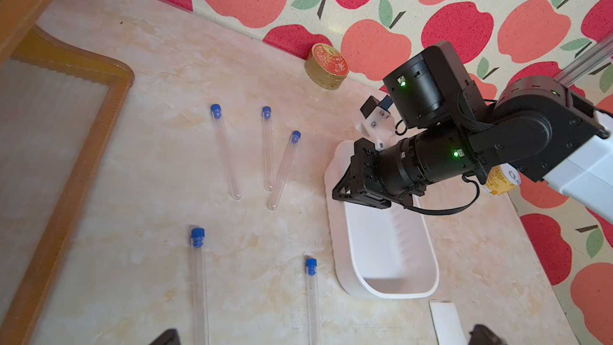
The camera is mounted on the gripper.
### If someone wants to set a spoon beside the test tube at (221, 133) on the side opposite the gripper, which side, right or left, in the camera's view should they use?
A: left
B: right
A

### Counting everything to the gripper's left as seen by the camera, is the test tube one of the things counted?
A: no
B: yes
B

